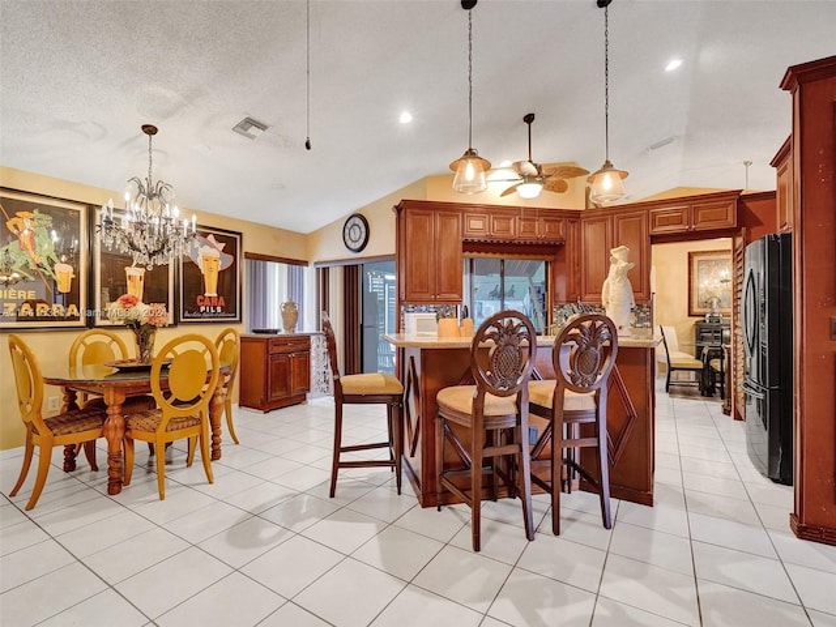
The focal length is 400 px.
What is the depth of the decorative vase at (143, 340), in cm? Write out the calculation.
Endpoints: (145, 323), (145, 363)
Physical size ~ 30.1 cm
Size in the image = 363 - 323 = 40 px
Depth = focal length * physical size / size in the image = 400 * 30.1 / 40 = 301.0 cm
